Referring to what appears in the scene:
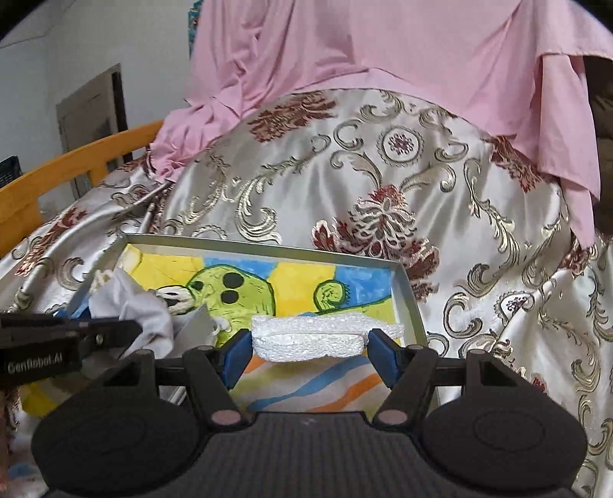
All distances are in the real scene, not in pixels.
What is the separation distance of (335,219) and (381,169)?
8.7 centimetres

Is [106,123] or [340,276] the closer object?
[340,276]

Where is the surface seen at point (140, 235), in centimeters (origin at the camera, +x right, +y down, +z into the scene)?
(-20.7, -3.9, 30.2)

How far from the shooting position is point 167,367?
79 mm

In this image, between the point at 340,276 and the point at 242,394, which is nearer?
the point at 242,394

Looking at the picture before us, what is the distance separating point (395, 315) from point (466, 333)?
0.078 metres

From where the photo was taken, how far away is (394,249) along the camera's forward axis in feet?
1.012

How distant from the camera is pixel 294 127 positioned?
1.238 ft

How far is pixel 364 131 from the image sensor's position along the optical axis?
1.161 ft

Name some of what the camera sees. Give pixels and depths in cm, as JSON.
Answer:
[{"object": "pink sheet", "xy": [383, 50], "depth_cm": 51.8}, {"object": "shallow tray", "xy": [406, 280], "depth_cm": 28.5}]

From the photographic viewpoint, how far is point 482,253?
0.907 ft

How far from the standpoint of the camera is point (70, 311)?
0.686 feet

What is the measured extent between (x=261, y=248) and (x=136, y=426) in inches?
10.70

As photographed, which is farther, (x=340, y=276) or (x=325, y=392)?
(x=340, y=276)

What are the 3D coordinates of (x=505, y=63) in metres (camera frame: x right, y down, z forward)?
(0.466, -0.486, 0.420)

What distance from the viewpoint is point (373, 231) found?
1.030ft

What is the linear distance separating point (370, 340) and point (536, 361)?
22.2cm

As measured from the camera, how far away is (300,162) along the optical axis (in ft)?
1.115
